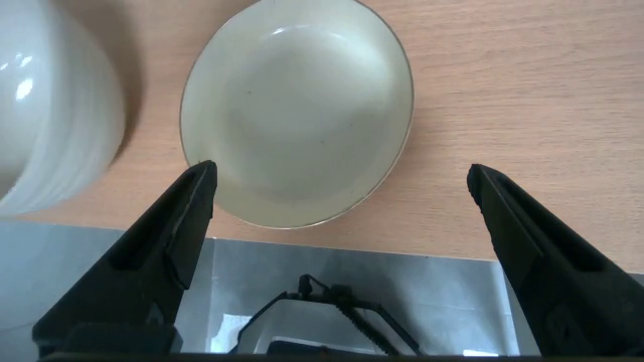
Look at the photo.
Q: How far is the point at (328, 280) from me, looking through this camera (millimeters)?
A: 960 millimeters
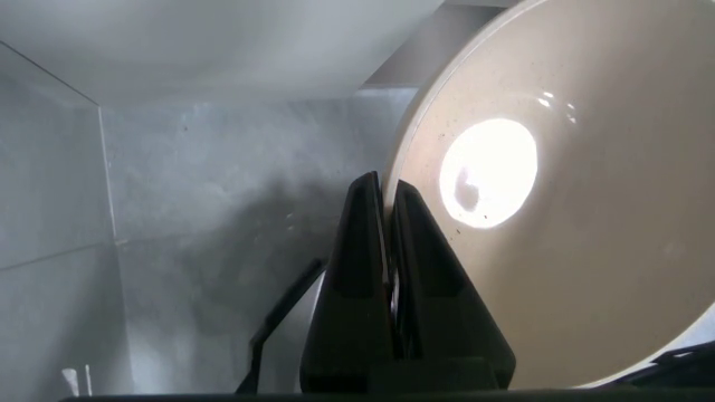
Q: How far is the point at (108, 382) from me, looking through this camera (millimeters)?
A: 560 millimeters
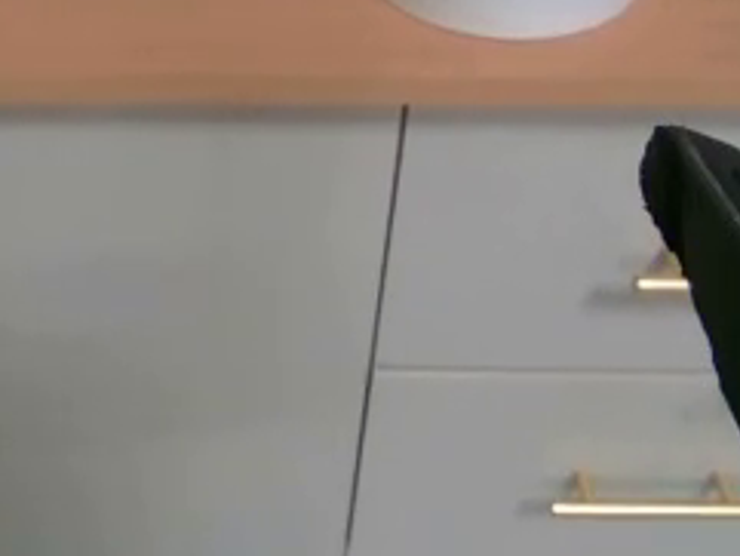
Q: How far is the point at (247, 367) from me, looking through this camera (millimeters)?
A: 614 millimeters
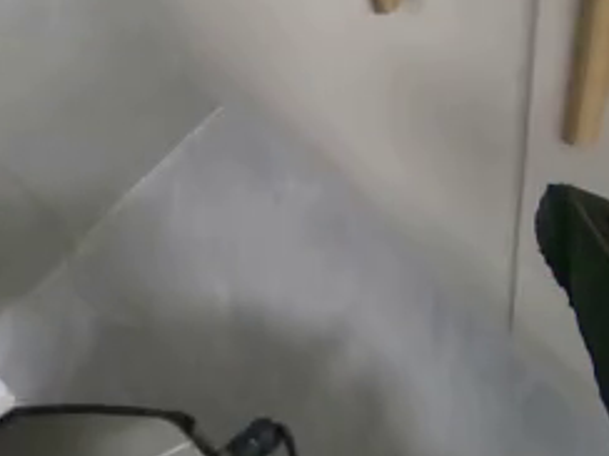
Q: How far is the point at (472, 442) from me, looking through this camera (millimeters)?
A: 757 millimeters
